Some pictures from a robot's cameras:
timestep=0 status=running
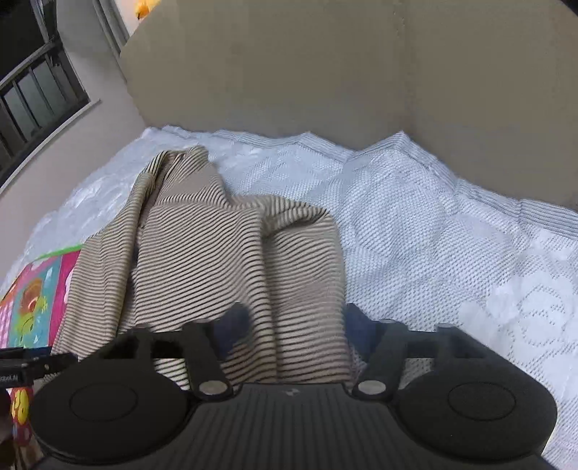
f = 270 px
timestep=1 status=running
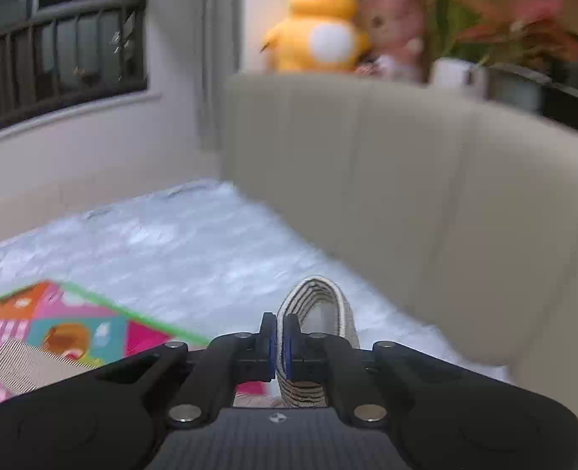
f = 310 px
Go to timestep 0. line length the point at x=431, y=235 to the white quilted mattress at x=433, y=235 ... 0.002 m
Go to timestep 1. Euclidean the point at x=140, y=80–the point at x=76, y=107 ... 0.378 m
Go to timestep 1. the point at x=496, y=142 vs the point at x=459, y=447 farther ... the point at x=496, y=142
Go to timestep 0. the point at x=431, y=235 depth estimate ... 0.154 m
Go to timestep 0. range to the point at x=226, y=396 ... 0.053 m
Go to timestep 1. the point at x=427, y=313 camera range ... 0.435 m
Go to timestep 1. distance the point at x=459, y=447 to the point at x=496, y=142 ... 0.381 m
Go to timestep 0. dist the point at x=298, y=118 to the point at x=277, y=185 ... 0.124 m
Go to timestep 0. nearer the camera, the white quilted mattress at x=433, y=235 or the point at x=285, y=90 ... the white quilted mattress at x=433, y=235
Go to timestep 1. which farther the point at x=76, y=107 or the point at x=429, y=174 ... the point at x=76, y=107
